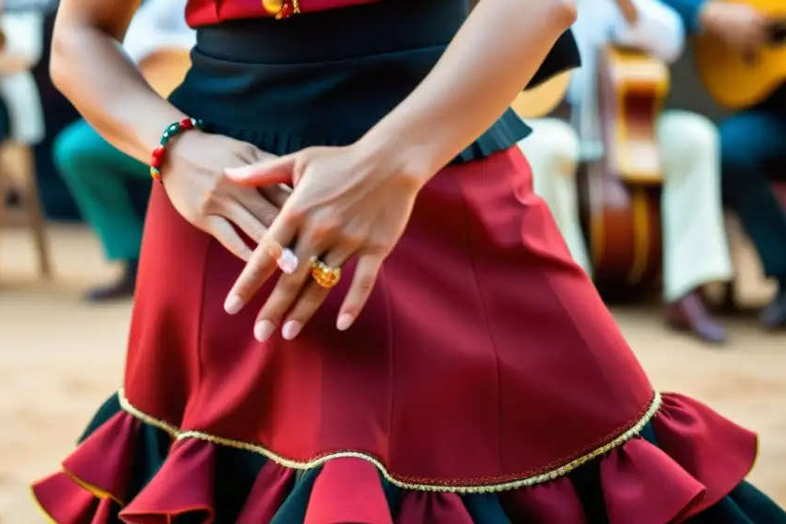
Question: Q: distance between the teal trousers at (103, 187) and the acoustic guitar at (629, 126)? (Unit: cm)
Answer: 124 cm

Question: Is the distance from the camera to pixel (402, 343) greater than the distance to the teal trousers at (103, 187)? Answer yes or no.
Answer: No

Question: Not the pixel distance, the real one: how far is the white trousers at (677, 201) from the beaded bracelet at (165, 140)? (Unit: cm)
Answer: 249 cm

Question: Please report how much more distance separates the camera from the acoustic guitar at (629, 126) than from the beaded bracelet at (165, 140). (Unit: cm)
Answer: 236 cm

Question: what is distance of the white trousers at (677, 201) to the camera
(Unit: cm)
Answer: 436 cm

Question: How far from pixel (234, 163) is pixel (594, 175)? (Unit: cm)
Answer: 258 cm

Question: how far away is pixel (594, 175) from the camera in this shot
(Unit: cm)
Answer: 450 cm

